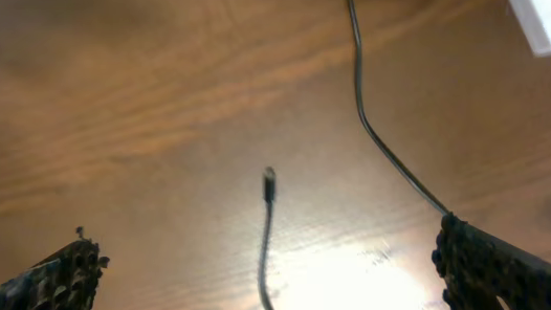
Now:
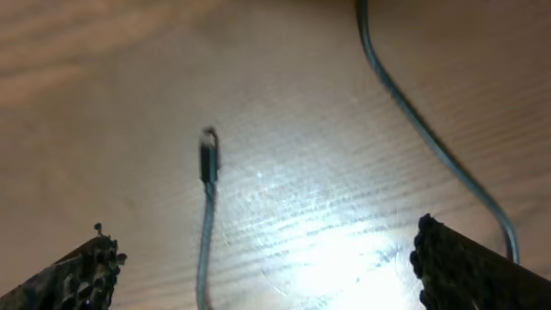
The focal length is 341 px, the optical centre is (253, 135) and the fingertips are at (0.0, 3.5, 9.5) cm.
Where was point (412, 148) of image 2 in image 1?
[394, 180]
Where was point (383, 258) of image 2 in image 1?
[383, 255]
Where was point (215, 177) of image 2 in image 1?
[272, 198]
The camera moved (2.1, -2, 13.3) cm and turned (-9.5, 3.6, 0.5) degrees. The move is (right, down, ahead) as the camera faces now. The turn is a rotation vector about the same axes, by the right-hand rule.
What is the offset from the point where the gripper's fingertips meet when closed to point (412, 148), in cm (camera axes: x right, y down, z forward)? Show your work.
In image 1: (394, 180)
Lens distortion: small
Without the rotation = (394, 180) rotated by (9.5, -3.6, -0.5) degrees = (369, 122)
Disparity in x = 369 - 412 = -43 px
Pixels from centre = 369 - 253 = 116 px
Depth = (focal length * move right - pixels from centre * move ahead) / disparity = (341 * 2.1 - 116 * 13.3) / (-43) = (716.1 - 1542.8) / (-43) = -826.7 / (-43) = 19.2 cm
Right of the camera = (x - centre x) * depth / focal length = (412 - 253) * 19.2 / 341 = 9.0 cm
Down from the camera = (y - centre y) * depth / focal length = (148 - 135) * 19.2 / 341 = 0.7 cm
From the fingertips = (right, down, depth) - fingertips = (9.0, 0.7, 19.2) - (0.0, 3.5, 9.5) = (9.0, -2.8, 9.7) cm
Would closing now pinch that exact spot? no
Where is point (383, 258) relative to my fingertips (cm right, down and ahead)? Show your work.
In image 1: (383, 255)
Lens distortion: small
Without the rotation = (383, 255) rotated by (9.5, -3.6, -0.5) degrees = (355, 192)
Disparity in y = 192 - 258 = -66 px
Pixels from centre = 192 - 135 = 57 px
Depth = (focal length * move down - pixels from centre * move ahead) / disparity = (341 * (-2) - 57 * 13.3) / (-66) = (-682 - 758.1) / (-66) = -1440.1 / (-66) = 21.8 cm
Right of the camera = (x - centre x) * depth / focal length = (383 - 253) * 21.8 / 341 = 8.3 cm
Down from the camera = (y - centre y) * depth / focal length = (258 - 135) * 21.8 / 341 = 7.9 cm
From the fingertips = (right, down, depth) - fingertips = (8.3, 7.9, 21.8) - (0.0, 3.5, 9.5) = (8.3, 4.4, 12.3) cm
Would closing now pinch that exact spot? no
